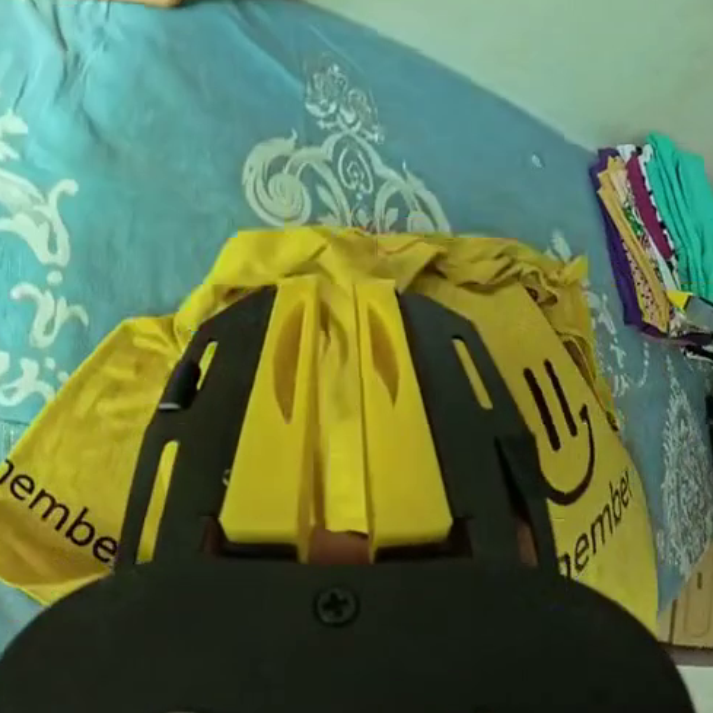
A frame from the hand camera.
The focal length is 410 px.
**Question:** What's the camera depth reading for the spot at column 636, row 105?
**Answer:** Maybe 28.7 inches.

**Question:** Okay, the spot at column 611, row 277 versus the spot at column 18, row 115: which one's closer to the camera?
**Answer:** I'd say the spot at column 18, row 115.

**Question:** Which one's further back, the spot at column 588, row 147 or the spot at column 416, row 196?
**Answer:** Farther: the spot at column 588, row 147

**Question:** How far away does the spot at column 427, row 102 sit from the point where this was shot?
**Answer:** That's 22.0 inches.

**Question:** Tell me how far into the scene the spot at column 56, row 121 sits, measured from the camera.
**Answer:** The depth is 10.6 inches.

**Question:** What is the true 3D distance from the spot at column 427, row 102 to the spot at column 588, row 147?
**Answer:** About 22.7 inches.

